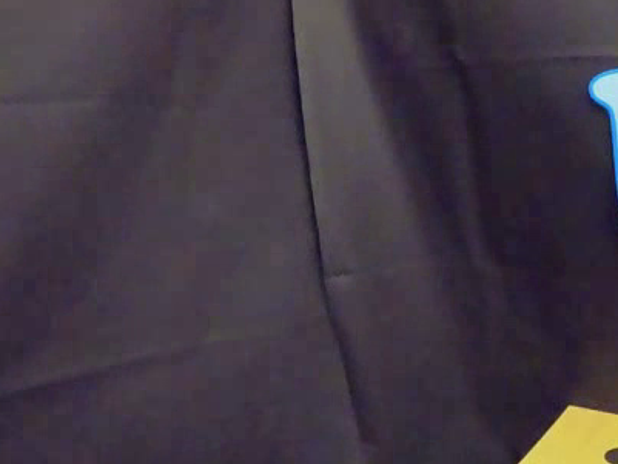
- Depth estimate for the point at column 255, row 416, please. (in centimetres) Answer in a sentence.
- The distance between the camera and the point at column 255, row 416 comes out to 64.6 centimeters.
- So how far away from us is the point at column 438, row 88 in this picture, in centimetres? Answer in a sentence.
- The camera depth at the point at column 438, row 88 is 76.3 centimeters.
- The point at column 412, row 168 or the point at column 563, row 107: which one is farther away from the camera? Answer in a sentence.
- Ranking the point at column 412, row 168 and the point at column 563, row 107 by depth, the farther comes out as the point at column 412, row 168.
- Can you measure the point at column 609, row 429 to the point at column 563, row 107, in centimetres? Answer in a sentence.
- The point at column 609, row 429 and the point at column 563, row 107 sit about 56.1 centimeters from each other.
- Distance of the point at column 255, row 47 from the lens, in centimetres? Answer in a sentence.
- Looking through the camera, the point at column 255, row 47 is about 72.6 centimeters away.
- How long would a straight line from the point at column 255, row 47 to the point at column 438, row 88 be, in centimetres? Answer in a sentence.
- The distance separating the point at column 255, row 47 and the point at column 438, row 88 is roughly 30.2 centimeters.
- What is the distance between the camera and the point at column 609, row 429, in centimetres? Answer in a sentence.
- The depth of the point at column 609, row 429 is 58.7 centimeters.
